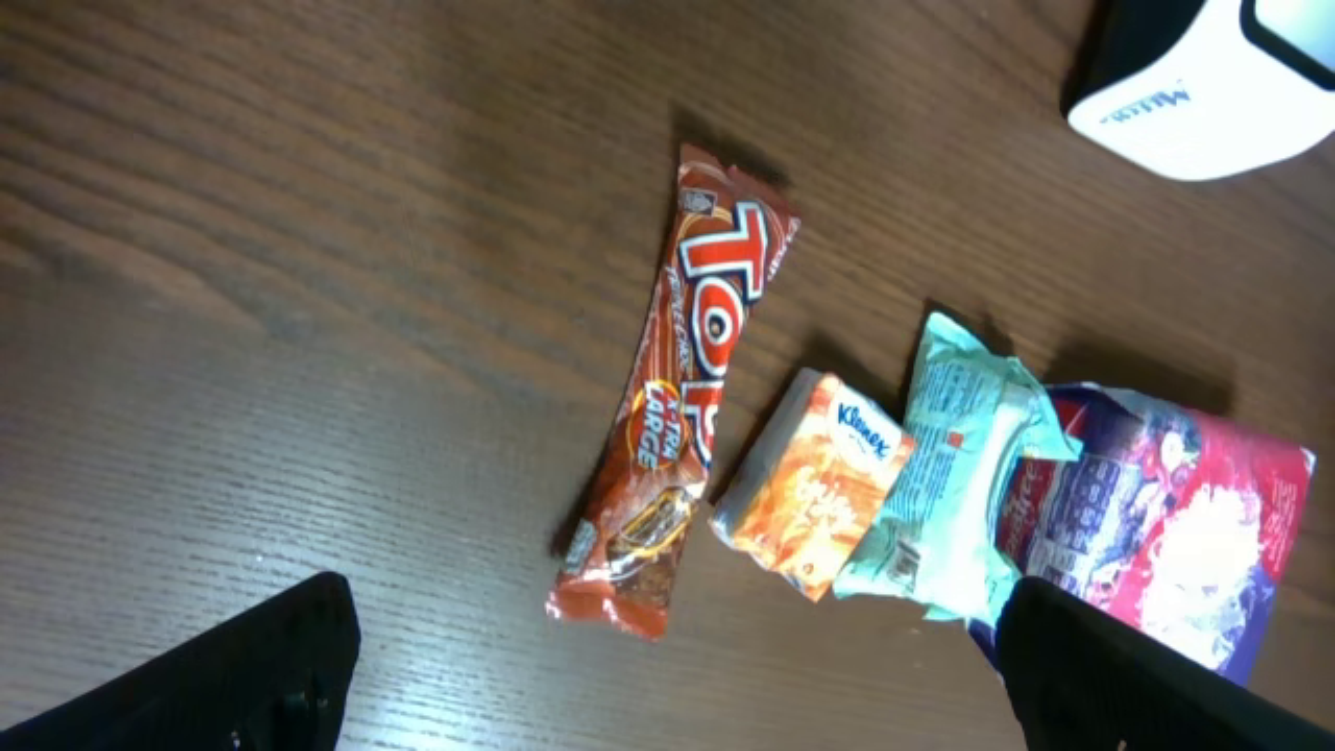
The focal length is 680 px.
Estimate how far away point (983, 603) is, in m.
0.259
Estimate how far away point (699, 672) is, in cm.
28.2
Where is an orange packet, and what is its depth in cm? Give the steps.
Location: (818, 472)
Opposite edges: (761, 566), (865, 399)
Size in pixels = sqrt((865 - 761)^2 + (566 - 399)^2) = 197 px
True size: about 7.2 cm
Depth = focal length * true size / size in pixels = 680 * 7.2 / 197 = 24.9 cm
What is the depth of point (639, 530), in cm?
23.9
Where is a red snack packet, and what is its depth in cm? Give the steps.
Location: (735, 228)
Opposite edges: (611, 623), (744, 173)
Size in pixels = sqrt((744 - 611)^2 + (623 - 173)^2) = 469 px
True size: about 17.2 cm
Depth = focal length * true size / size in pixels = 680 * 17.2 / 469 = 24.9 cm
